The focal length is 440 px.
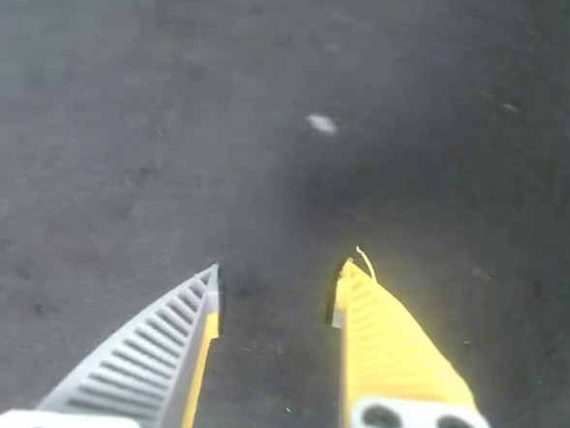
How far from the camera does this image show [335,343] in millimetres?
189

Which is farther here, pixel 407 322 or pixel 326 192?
pixel 326 192

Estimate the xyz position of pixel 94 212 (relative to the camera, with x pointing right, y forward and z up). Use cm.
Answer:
(-7.0, 15.9, 0.1)

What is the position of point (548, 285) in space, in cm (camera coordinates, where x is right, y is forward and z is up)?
(10.4, 18.0, -2.8)

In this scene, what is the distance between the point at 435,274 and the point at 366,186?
0.158 feet

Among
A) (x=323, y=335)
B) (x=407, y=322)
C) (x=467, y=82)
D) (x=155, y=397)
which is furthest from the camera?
(x=323, y=335)

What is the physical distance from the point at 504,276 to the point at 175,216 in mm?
130

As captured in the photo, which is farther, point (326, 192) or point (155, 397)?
point (326, 192)

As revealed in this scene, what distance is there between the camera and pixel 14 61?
5.32 inches

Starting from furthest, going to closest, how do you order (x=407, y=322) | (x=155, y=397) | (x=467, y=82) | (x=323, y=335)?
(x=323, y=335) → (x=467, y=82) → (x=407, y=322) → (x=155, y=397)

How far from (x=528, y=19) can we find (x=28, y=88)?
0.516 ft

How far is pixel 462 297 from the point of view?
181mm

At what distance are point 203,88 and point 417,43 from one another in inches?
2.70

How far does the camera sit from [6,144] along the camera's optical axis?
147 mm

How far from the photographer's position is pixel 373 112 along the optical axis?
14.7 cm

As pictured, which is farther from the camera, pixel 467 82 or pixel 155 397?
pixel 467 82

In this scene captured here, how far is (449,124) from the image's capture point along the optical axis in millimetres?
149

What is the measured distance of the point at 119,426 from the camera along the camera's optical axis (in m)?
0.07

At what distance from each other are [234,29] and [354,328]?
94 mm

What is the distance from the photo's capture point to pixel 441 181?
15.8 centimetres

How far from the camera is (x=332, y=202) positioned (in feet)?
0.53

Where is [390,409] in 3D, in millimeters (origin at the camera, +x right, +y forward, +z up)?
(19, 80, -35)

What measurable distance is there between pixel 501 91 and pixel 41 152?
0.15m
